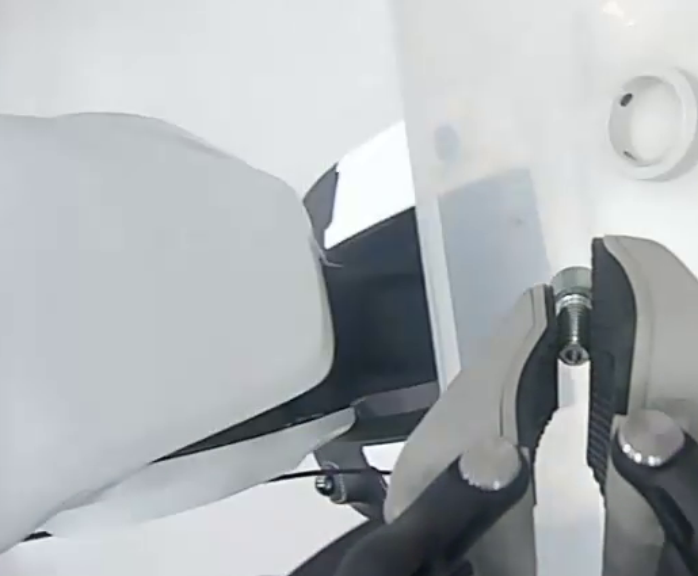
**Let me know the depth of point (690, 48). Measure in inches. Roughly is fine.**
Somewhere near 10 in.

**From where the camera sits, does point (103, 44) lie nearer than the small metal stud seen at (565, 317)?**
No.

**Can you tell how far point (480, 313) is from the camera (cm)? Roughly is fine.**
Around 25 cm.

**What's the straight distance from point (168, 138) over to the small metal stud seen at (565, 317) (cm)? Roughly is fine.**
That's roughly 32 cm.

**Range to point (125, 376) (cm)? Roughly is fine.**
35 cm, roughly.

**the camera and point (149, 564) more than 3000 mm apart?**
No.

